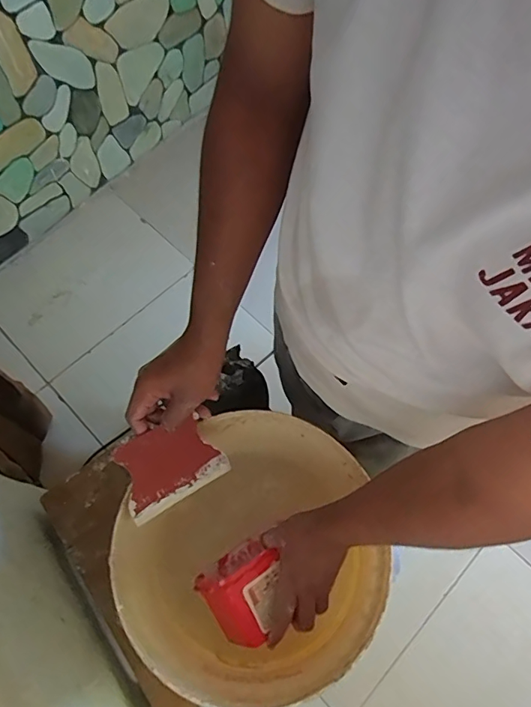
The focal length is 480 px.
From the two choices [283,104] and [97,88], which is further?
[97,88]

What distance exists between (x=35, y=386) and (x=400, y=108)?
149.8 cm

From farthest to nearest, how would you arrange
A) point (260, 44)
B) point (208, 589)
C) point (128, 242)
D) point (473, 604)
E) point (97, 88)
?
point (128, 242), point (97, 88), point (473, 604), point (208, 589), point (260, 44)

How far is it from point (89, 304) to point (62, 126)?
56.2 cm

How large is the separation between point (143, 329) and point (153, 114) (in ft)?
2.676

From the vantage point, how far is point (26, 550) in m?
0.743

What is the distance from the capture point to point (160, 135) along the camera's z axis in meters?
1.818

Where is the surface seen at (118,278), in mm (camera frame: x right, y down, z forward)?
(-531, -269, 1712)

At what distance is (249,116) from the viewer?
1.287 feet

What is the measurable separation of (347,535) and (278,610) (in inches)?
5.79

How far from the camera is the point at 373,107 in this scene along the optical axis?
240mm

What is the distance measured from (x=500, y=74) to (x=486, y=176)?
0.123 feet

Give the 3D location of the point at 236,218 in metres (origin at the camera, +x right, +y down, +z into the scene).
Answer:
(-0.026, -0.124, 0.435)

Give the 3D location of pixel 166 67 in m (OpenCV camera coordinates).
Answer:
(-0.349, -1.008, 1.669)

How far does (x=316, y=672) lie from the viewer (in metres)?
0.516

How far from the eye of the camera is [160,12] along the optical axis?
1.527 metres

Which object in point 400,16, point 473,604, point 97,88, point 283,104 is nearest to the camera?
point 400,16

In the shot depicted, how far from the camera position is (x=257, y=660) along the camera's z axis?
0.628 m

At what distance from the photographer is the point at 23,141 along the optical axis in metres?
1.400

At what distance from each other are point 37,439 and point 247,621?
91.3 cm

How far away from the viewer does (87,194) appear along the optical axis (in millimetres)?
1702

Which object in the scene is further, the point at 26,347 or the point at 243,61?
the point at 26,347

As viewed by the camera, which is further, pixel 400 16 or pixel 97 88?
pixel 97 88
